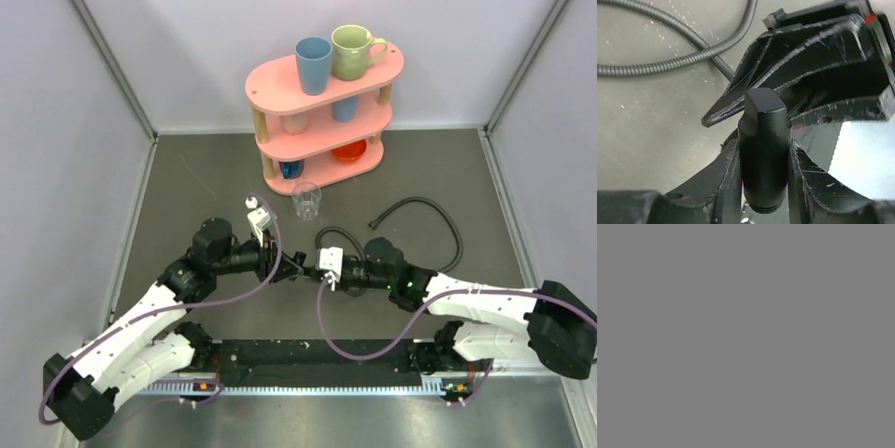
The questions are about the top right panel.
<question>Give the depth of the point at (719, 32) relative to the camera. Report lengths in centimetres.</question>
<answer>The point at (719, 32) appears at a camera distance of 40.9cm.</answer>
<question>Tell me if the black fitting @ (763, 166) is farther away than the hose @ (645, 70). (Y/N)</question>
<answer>N.</answer>
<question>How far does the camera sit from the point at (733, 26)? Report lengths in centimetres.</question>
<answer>The distance from the camera to the point at (733, 26) is 42.7cm.</answer>
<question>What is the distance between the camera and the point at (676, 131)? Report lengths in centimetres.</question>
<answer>Looking through the camera, the point at (676, 131) is about 33.3cm away.</answer>
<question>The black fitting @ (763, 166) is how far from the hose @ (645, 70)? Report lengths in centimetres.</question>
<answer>Measured in 3D, the distance from the hose @ (645, 70) to the black fitting @ (763, 166) is 25.6cm.</answer>
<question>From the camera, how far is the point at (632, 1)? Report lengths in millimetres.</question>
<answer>From the viewpoint of this photo, the point at (632, 1) is 346mm away.</answer>
